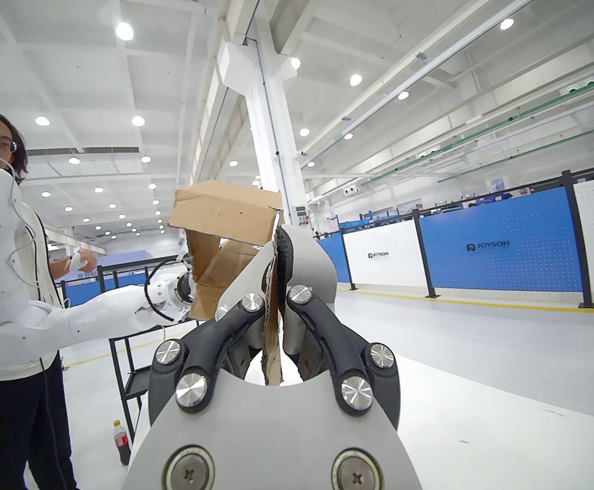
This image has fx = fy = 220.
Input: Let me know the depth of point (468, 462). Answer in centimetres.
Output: roughly 25.2 centimetres
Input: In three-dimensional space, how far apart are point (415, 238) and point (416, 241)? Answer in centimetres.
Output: roughly 3.6 centimetres
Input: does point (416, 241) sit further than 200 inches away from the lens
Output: no
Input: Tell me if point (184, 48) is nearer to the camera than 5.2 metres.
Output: yes
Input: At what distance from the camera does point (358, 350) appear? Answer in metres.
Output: roughly 0.076 metres
